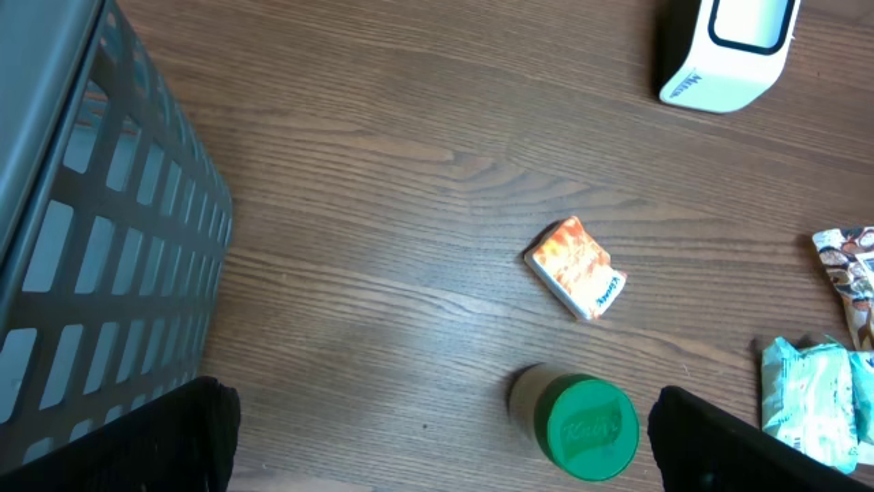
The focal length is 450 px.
**What's the remaining forward stroke to the teal packet located at (809,417)? Answer in metres. Answer in a sentence.**
The fingertips would draw level with the teal packet located at (809,417) after a forward move of 0.208 meters.

**To get the tool pointing straight at the teal packet located at (809,417), which way do I go and by how much? Answer in metres. Answer in a sentence.**
You point straight at the teal packet located at (809,417) after moving 0.322 meters to the right and 0.228 meters down.

**In the camera's picture, would you move the gripper up or down to point at the grey slatted basket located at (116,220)? Answer in a sentence.**
In the wrist camera image, pointing straight at the grey slatted basket requires the gripper to move up.

**To grab the grey slatted basket, do I steer left or right? Answer in a sentence.**
With the gripper as reference, the grey slatted basket sits to the left.

**Determine if the end effector, advanced 0.1 meters along its pointing direction, would still be short of the grey slatted basket.**
No

